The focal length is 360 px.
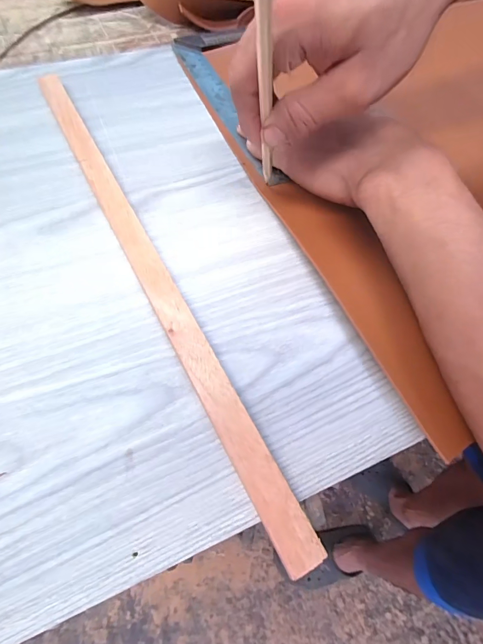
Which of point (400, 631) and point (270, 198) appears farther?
point (400, 631)

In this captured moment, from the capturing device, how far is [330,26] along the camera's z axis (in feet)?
0.574

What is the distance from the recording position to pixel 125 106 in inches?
14.09

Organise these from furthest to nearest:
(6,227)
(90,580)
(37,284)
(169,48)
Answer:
(169,48), (6,227), (37,284), (90,580)

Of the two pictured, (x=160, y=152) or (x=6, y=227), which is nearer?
(x=6, y=227)

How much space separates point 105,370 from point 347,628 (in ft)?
3.233

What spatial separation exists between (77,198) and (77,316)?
0.113 meters

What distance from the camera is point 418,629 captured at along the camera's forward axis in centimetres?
86.5

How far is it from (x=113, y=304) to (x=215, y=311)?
0.224 feet

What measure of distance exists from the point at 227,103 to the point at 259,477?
352mm

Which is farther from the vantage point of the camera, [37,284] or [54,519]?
[37,284]

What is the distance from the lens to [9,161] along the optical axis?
309 mm

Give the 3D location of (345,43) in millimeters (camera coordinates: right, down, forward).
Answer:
(52, -138, 179)

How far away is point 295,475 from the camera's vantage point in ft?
0.633

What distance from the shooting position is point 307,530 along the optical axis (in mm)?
171

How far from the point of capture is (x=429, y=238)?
0.203 metres

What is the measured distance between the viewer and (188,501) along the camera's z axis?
18.4 centimetres

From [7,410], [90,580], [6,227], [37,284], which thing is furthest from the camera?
[6,227]

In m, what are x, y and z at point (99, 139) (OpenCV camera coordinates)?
(-0.129, -0.166, 0.328)

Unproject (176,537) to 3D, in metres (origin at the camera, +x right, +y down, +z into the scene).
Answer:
(-0.032, 0.105, 0.175)

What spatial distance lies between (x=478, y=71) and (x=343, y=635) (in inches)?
43.23

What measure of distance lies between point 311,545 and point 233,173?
280 mm

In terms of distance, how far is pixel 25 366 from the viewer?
216 mm
